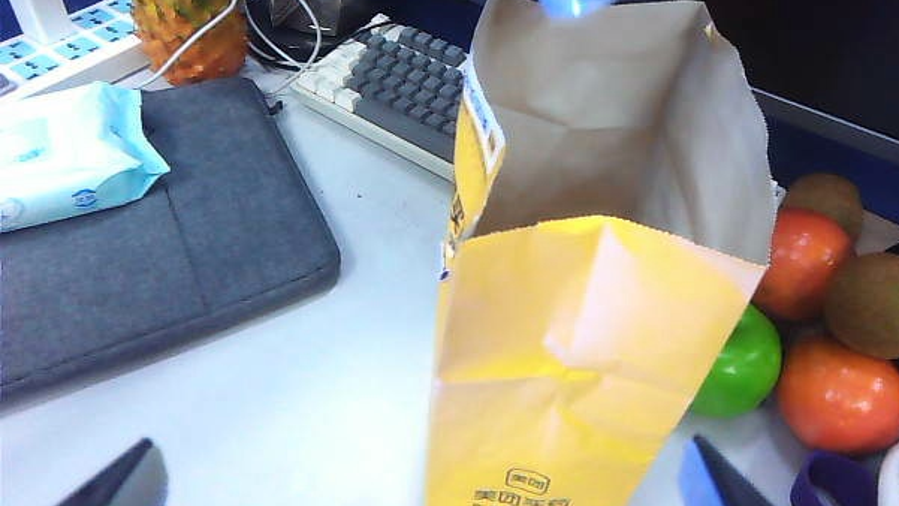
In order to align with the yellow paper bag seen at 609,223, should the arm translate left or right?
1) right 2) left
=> 1)
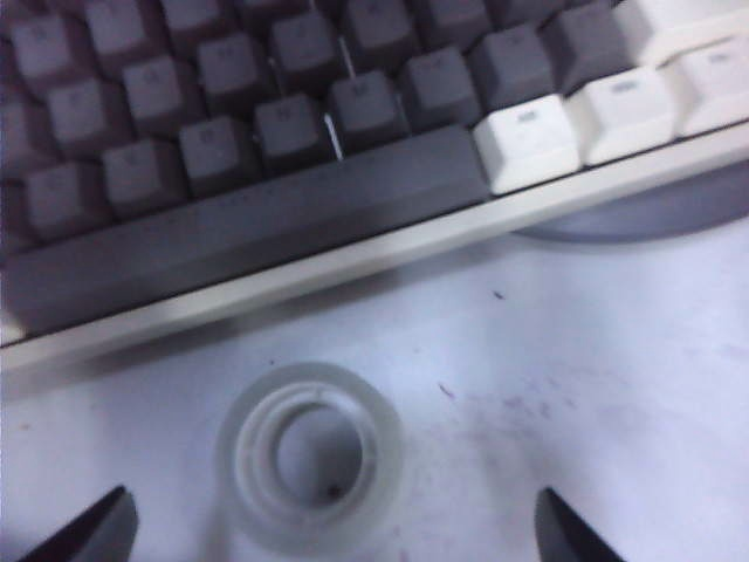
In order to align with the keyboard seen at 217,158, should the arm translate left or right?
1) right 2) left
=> 2)
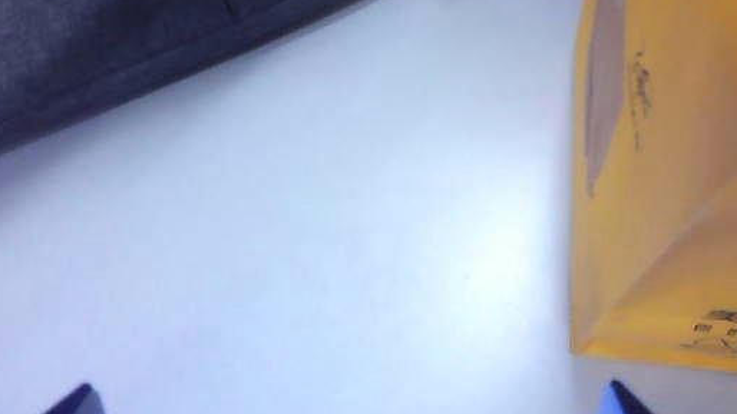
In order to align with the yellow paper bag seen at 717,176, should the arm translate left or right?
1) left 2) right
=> 2)
